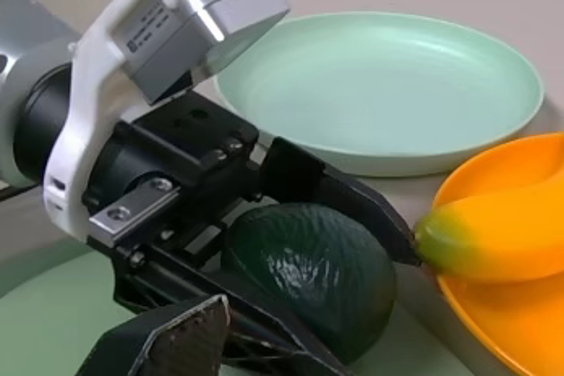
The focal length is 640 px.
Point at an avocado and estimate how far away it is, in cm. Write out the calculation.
Position in the image: (303, 253)
Endpoints: (247, 211), (386, 320)
Size in pixels = sqrt((386 - 247)^2 + (320 - 211)^2) = 177 px
Actual size ≈ 5.9 cm
Depth = focal length * actual size / size in pixels = 640 * 5.9 / 177 = 21.3 cm
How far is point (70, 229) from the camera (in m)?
0.206
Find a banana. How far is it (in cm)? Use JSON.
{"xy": [521, 234], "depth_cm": 24.0}
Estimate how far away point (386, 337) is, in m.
0.242
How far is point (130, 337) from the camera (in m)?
0.076
